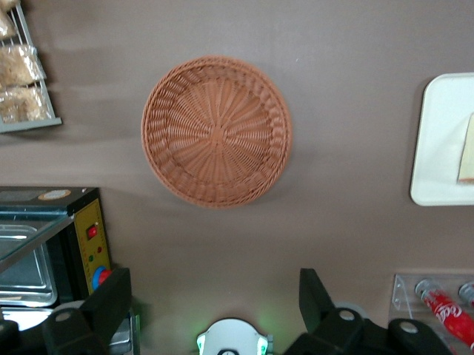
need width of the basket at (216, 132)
That'd be about 29.1 cm.
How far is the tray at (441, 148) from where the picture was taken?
Close to 58.2 cm.
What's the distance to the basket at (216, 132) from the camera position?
I'd say 59.1 cm.
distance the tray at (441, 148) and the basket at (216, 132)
Somewhere around 45.9 cm.
